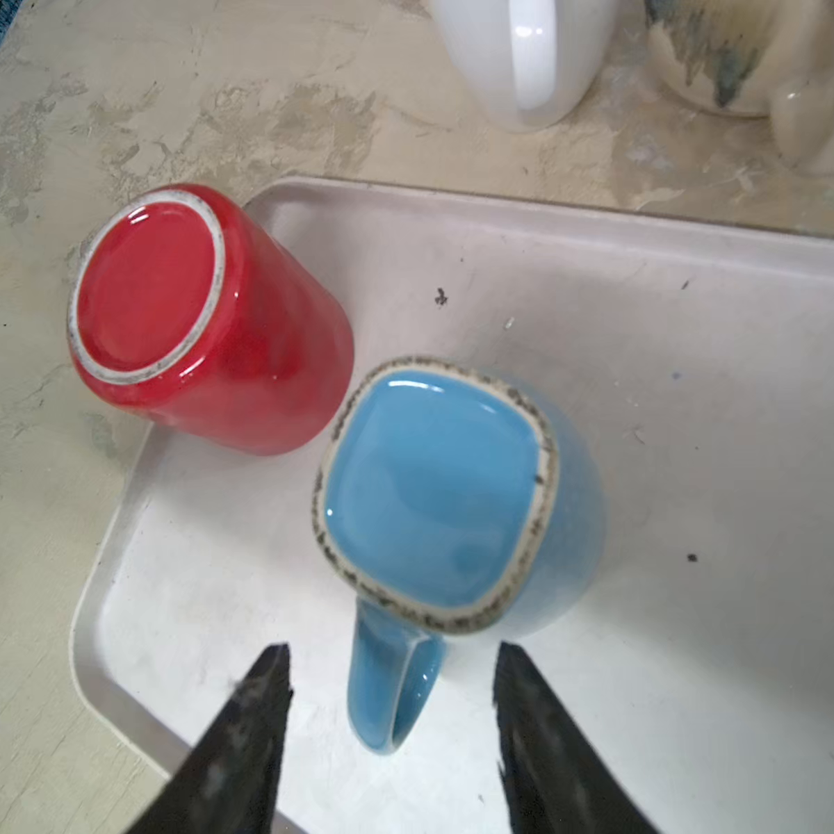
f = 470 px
| the red mug @ (167, 304) horizontal offset from tool tip | Left 3.2 inches. |
| the red mug @ (167, 304) depth along approach from the jaw tips | 4.0 inches. |
| Own-frame vertical end effector shift toward the red mug @ (167, 304) | Up. |
| the pale tray @ (743, 506) left or right of hand | Right. |
